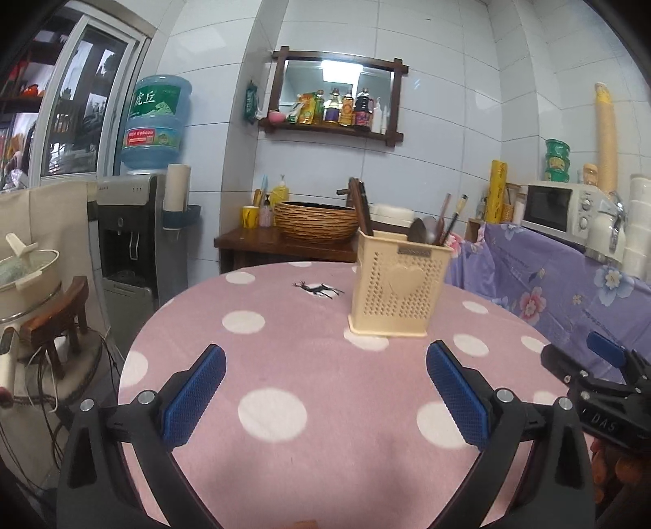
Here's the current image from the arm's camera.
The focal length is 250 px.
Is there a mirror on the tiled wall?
Yes, there is.
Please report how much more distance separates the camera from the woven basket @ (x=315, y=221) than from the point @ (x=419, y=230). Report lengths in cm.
About 55.0 centimetres.
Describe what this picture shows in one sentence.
A tiled kitchen is seen past two black gripper arms with blue pads, with a utensil holder on a pink polka-dot tablecloth and a water dispenser, mirror shelf and microwave behind it.
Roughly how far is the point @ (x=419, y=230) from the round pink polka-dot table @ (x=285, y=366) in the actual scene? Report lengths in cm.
About 28.9 centimetres.
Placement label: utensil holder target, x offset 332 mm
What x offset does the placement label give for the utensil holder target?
The label gives an x offset of 332 mm.
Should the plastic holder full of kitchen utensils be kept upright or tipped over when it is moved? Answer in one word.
Upright
